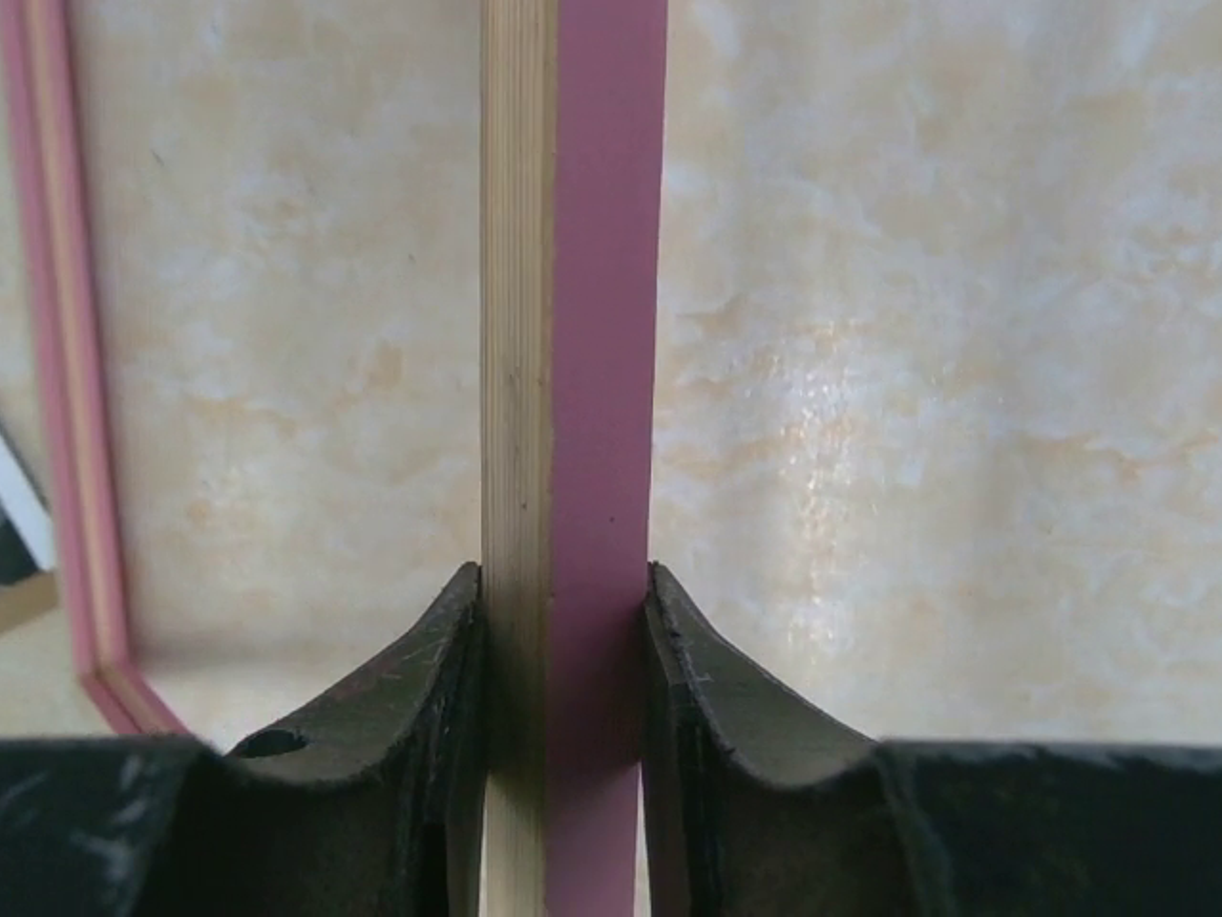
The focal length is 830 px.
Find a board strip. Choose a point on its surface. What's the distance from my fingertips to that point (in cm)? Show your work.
Where the fingertips would meet: pixel (570, 578), depth ≈ 14.9 cm
Board strip: pixel (571, 85), depth ≈ 11.3 cm
Ahead = object depth − fingertip depth = 11.3 − 14.9 = -3.6 cm
Right of the fingertips ≈ 0.1 cm
Down from the fingertips ≈ -7.3 cm
Distance = √(ahead² + right² + down²) = √((-3.6)² + 0.1² + (-7.3)²) = 8.1 cm
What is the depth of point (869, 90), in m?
0.310
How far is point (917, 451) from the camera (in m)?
0.337
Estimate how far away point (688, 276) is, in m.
0.330
